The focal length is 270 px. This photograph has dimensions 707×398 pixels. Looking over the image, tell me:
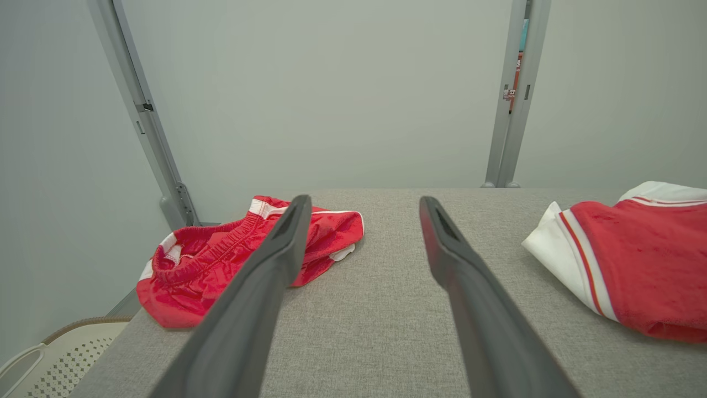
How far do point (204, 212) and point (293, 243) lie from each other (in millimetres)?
988

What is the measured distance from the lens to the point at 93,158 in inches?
22.64

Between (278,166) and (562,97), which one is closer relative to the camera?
(562,97)

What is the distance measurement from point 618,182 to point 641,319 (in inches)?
28.59

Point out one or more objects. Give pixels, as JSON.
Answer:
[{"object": "white perforated basket", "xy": [54, 354]}]

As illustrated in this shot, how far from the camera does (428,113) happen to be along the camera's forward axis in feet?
2.276

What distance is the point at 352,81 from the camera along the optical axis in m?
0.684

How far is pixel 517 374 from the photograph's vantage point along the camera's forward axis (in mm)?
51

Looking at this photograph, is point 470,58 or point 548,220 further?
point 470,58

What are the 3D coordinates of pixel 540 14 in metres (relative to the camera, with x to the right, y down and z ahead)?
(0.412, -0.390, 0.572)

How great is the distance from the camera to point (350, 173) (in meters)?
0.797

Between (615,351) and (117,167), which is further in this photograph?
(117,167)

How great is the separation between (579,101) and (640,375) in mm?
668

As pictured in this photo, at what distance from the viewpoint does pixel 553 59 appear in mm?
605

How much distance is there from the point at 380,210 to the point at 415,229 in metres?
0.067

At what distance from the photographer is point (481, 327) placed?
0.062m

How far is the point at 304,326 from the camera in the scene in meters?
0.243

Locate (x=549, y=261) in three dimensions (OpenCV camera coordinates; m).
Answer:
(0.190, 0.068, 0.256)
